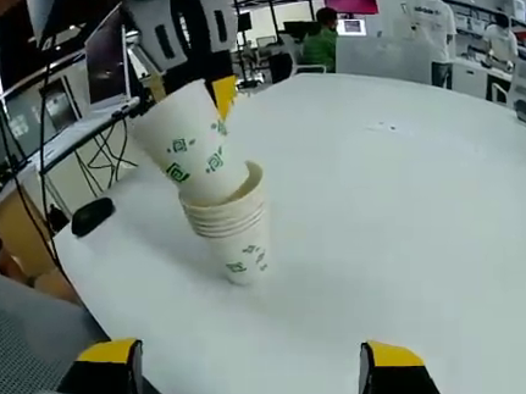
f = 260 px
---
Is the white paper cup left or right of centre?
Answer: left
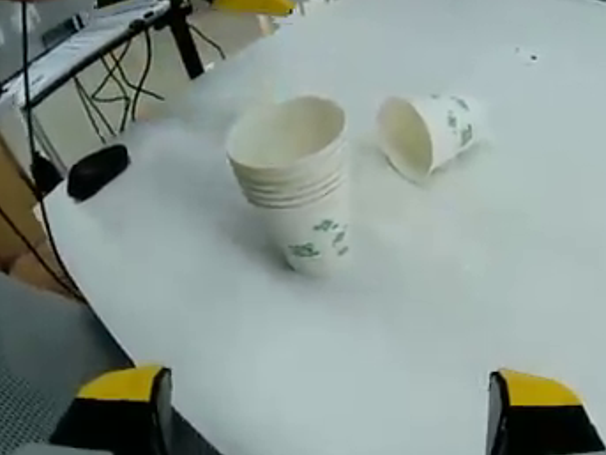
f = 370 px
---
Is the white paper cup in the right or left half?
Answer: right
